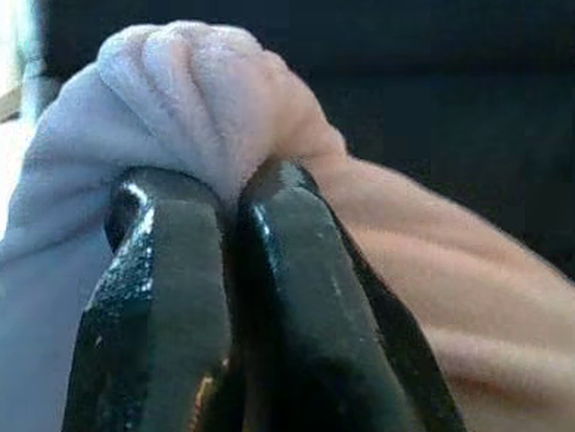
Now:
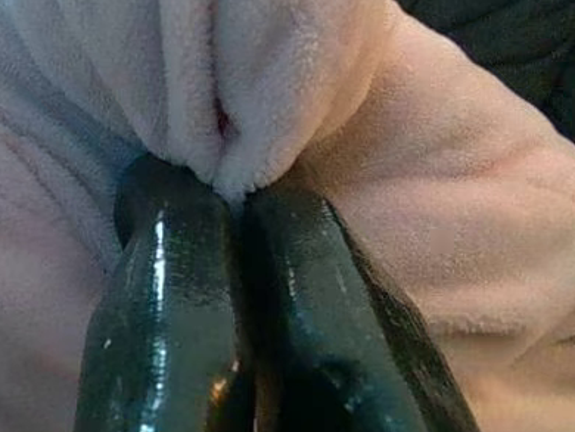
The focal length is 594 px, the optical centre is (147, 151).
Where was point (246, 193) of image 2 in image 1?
moved
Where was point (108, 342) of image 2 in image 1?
on the gripper
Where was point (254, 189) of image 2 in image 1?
moved
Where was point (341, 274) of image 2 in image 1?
on the gripper
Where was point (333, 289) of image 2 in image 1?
on the gripper
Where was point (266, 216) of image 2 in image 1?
on the gripper
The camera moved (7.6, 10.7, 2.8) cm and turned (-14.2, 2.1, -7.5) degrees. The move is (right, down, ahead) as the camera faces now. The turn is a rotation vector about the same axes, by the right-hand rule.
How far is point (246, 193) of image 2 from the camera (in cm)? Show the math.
Same point in image 1: it moved, so can't triangulate
Estimated depth ≈ 8.0 cm
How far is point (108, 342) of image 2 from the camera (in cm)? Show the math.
Same point in image 1: it moves with the camera, so can't triangulate
Estimated depth ≈ 5.8 cm
